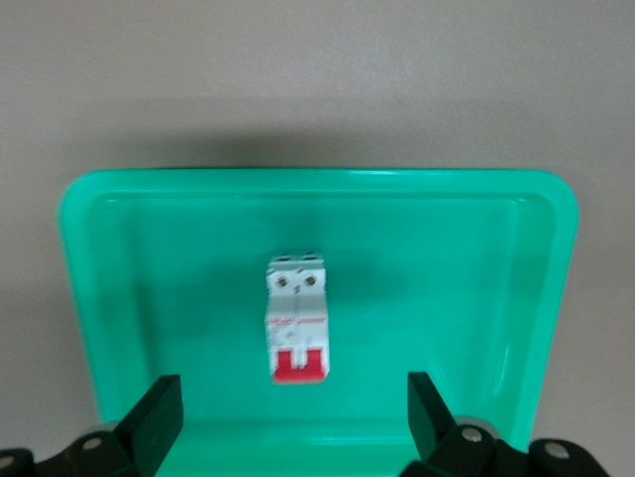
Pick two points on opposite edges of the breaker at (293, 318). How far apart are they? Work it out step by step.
True size: about 3.7 cm
Edges: (265, 319), (327, 317)
Apparent size = sqrt((327 - 265)^2 + (319 - 317)^2) = 62 px
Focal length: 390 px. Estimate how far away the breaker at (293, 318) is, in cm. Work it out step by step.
Depth = focal length * true size / apparent size = 390 * 3.7 / 62 = 23.3 cm
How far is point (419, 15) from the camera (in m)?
0.232
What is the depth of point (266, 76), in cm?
24.2
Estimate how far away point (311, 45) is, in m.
0.236
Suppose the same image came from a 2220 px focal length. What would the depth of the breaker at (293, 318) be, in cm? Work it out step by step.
Depth = focal length * true size / apparent size = 2220 * 3.7 / 62 = 132.5 cm
